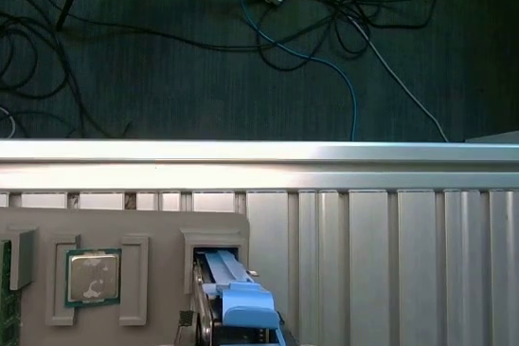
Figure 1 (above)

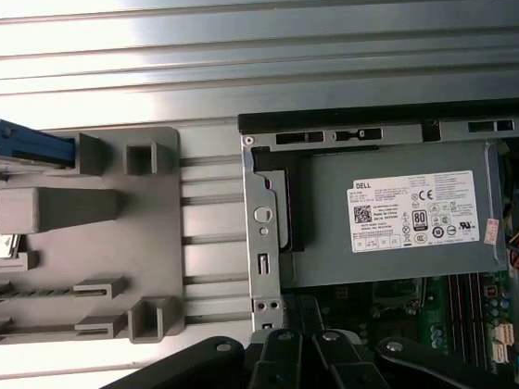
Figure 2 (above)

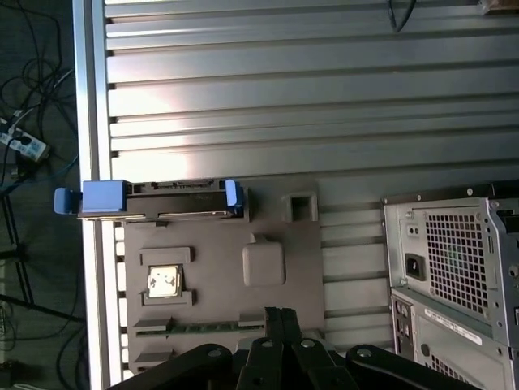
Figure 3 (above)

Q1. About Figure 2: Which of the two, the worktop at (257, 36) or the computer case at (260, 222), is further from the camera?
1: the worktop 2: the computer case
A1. 1

